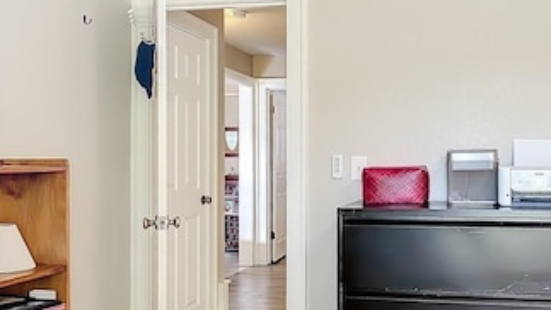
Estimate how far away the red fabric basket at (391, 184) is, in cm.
305.3
